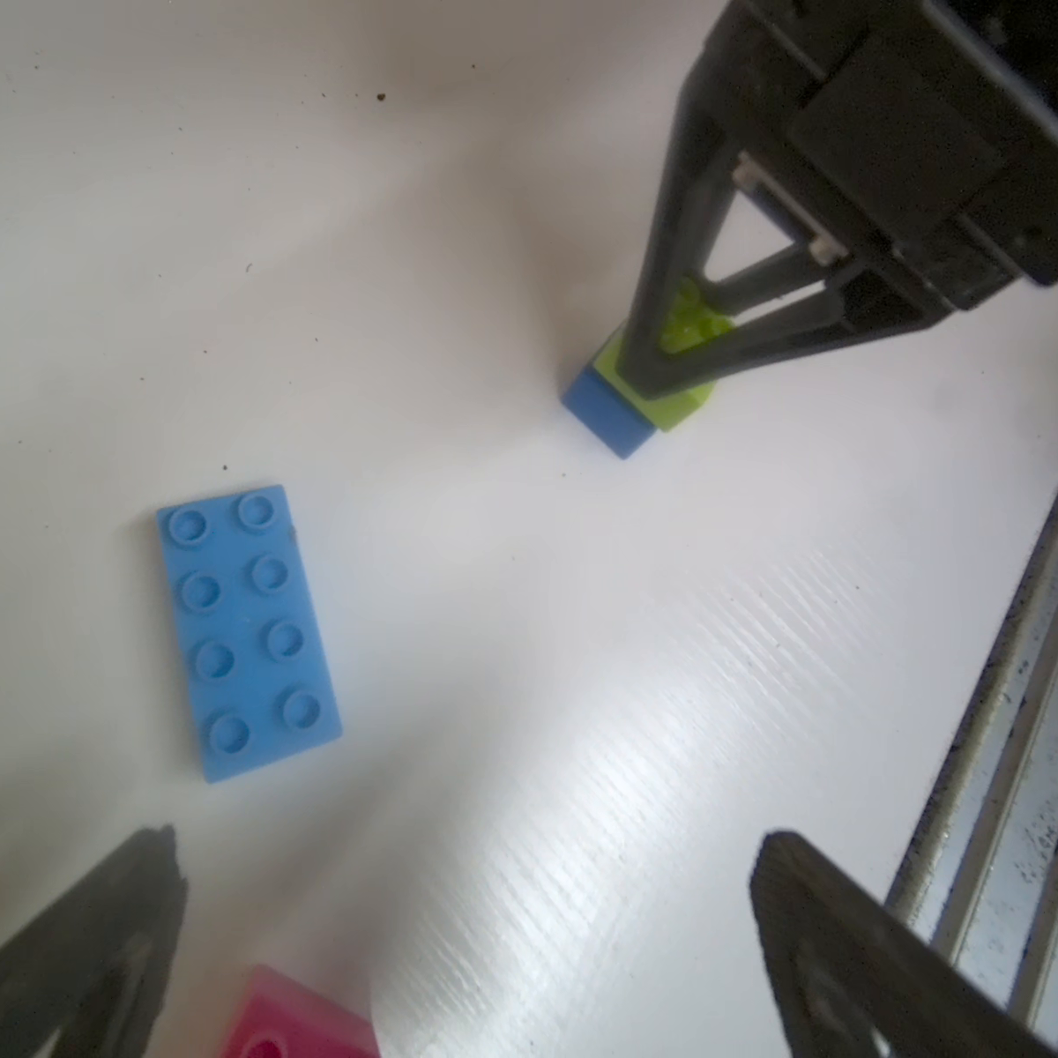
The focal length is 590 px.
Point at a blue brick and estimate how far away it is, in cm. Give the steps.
Location: (262, 699)
Edges: (218, 498), (275, 760)
Size in pixels = sqrt((275 - 218)^2 + (760 - 498)^2) = 268 px
True size: about 6.2 cm
Distance from the camera = focal length * true size / size in pixels = 590 * 6.2 / 268 = 13.6 cm
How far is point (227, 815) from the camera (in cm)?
14.7
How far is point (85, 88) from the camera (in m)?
0.20
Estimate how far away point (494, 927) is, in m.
0.15
